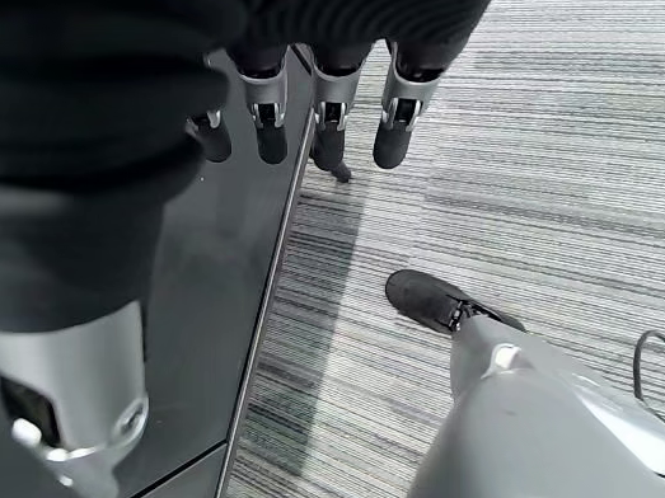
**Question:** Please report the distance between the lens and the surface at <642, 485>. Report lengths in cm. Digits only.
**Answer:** 15.8

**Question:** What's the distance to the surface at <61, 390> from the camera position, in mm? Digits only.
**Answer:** 65

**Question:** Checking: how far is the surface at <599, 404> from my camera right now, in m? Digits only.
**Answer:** 0.285

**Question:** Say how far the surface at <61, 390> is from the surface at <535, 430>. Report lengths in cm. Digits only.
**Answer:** 19.3

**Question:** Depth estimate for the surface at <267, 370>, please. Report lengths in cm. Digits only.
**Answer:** 65.5

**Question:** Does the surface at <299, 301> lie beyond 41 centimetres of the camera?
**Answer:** Yes

